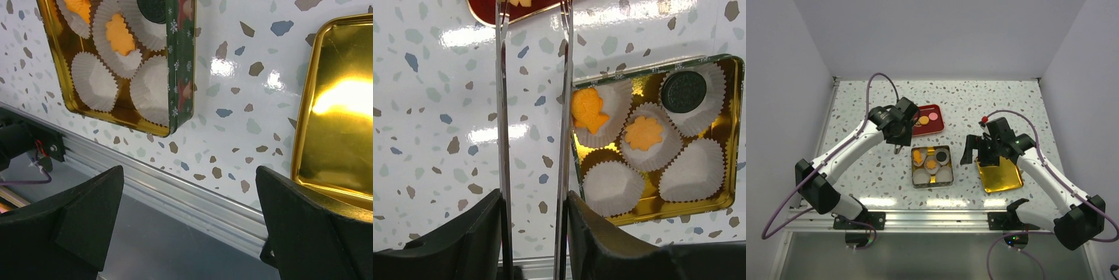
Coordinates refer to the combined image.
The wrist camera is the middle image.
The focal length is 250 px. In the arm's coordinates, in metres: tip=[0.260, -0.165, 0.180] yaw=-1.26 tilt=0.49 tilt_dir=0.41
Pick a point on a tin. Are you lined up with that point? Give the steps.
Tin: pixel (721, 201)
Where the gripper would land: (546, 126)
Gap right in the picture ~ 0.207 m
Gap up in the picture ~ -0.075 m
Picture right, in the arm's axes = (cos(yaw), sin(yaw)) = (cos(-1.26), sin(-1.26)) = (0.306, -0.952)
Picture up, in the arm's axes = (-sin(yaw), cos(yaw)) = (0.952, 0.306)
Move = gap right * picture right + gap up * picture up = 0.207 * (0.306, -0.952) + (-0.075) * (0.952, 0.306) = (-0.008, -0.220) m
Target = tip + move = (0.260, -0.165) + (-0.008, -0.220) = (0.252, -0.385) m
Length of the move = sqrt((-0.008)**2 + (-0.220)**2) = 0.220 m
Lined up (within 0.02 m)? 0.220 >= 0.02, so no
